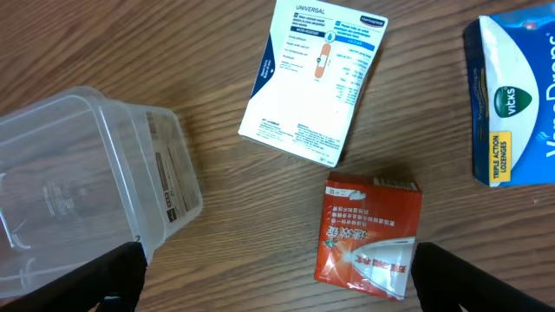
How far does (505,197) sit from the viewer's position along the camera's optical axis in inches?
8.38

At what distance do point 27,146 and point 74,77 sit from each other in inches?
4.54

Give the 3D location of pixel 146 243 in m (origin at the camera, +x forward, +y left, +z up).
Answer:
(0.190, 0.087, -0.060)

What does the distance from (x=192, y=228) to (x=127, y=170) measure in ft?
0.408

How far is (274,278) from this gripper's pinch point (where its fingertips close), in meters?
0.200

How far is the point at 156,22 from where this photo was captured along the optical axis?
27.4cm

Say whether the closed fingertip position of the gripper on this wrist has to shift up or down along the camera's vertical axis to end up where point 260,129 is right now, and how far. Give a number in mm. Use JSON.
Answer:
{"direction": "up", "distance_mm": 54}

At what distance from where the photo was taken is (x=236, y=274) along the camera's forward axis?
0.287 meters

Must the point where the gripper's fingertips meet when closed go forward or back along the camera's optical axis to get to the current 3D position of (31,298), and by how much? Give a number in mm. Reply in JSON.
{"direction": "back", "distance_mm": 36}

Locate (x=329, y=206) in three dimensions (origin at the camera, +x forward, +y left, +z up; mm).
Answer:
(219, -42, -40)

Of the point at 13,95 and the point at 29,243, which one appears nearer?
the point at 13,95

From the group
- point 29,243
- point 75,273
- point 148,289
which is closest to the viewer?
point 75,273

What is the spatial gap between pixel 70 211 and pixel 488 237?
432mm

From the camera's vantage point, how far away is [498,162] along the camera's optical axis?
0.613 ft

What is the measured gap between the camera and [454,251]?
22.8 cm

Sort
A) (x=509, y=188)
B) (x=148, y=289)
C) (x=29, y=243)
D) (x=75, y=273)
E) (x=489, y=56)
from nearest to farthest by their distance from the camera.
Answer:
(x=75, y=273) → (x=489, y=56) → (x=509, y=188) → (x=148, y=289) → (x=29, y=243)

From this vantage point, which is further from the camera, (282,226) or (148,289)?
(148,289)

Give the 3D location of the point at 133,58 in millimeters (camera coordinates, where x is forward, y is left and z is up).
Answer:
(286, 144, 99)

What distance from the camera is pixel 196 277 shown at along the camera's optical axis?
0.986 ft

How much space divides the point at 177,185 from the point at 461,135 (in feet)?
0.765

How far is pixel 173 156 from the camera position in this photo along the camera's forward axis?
24.7cm

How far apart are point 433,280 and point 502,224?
18.7cm

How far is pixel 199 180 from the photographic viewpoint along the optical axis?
28.4cm

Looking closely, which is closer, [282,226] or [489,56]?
[489,56]

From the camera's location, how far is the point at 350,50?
19.2cm

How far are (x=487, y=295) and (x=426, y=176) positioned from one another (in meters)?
0.182

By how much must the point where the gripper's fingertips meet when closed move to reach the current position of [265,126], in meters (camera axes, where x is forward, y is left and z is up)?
(0.123, 0.007, 0.056)
